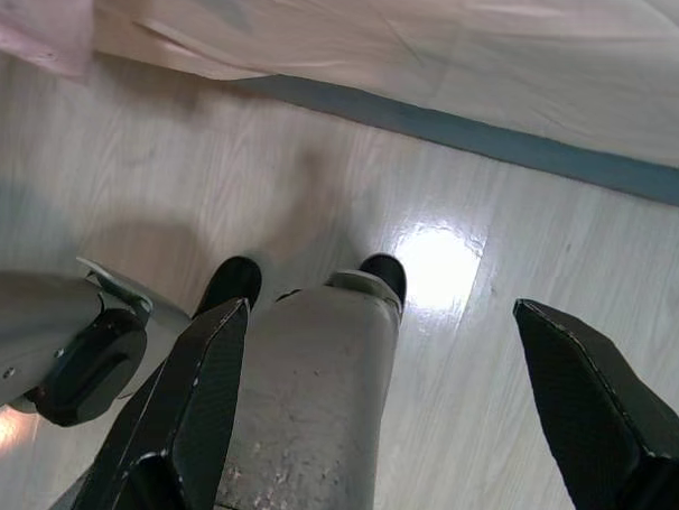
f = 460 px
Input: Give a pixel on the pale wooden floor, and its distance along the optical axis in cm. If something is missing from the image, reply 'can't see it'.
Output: 569,280, 58.2 cm
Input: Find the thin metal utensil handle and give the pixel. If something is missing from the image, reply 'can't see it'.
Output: can't see it
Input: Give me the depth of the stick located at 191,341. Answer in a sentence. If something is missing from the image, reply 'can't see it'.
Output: can't see it
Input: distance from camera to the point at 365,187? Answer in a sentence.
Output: The point at 365,187 has a depth from the camera of 60.4 cm.
